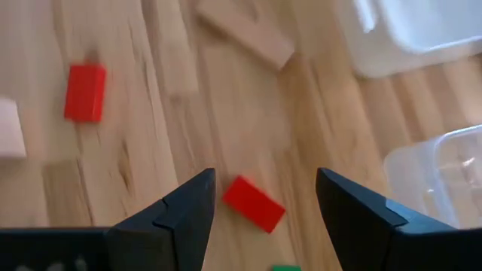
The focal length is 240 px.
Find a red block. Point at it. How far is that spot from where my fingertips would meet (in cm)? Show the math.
Where the fingertips would meet: at (269, 178), depth ≈ 10.9 cm
Red block: at (245, 198), depth ≈ 24.6 cm
Forward = object depth − fingertip depth = 24.6 − 10.9 = 13.7 cm
Right of the fingertips ≈ -1.1 cm
Down from the fingertips ≈ 4.4 cm
Distance = √(forward² + right² + down²) = √(13.7² + (-1.1)² + 4.4²) = 14.4 cm
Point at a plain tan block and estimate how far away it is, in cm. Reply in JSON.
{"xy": [12, 146], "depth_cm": 23.6}
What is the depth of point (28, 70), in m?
0.26
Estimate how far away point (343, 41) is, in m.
0.29
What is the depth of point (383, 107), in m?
0.29
